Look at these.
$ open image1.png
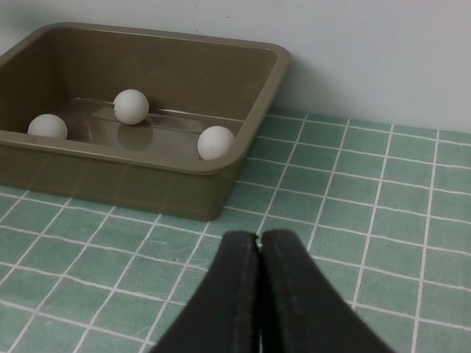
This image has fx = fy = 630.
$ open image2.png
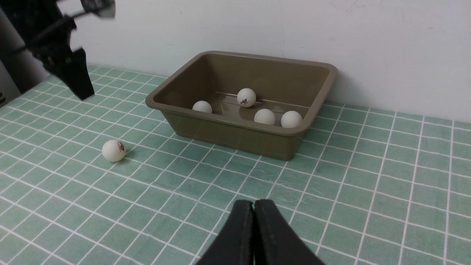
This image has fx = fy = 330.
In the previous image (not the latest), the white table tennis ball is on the left.
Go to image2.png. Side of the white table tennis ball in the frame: left.
